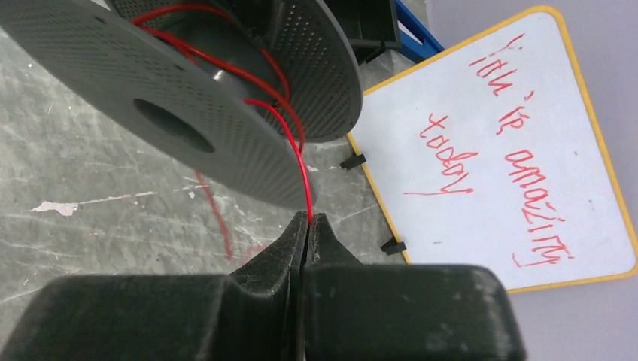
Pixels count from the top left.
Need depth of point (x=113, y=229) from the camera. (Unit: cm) 36.2
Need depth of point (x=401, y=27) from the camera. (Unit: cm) 54.3
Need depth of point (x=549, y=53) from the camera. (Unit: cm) 35.7
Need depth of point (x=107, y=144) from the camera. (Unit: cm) 36.4
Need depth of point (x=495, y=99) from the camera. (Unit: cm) 39.4
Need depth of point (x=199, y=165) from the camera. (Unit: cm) 24.3
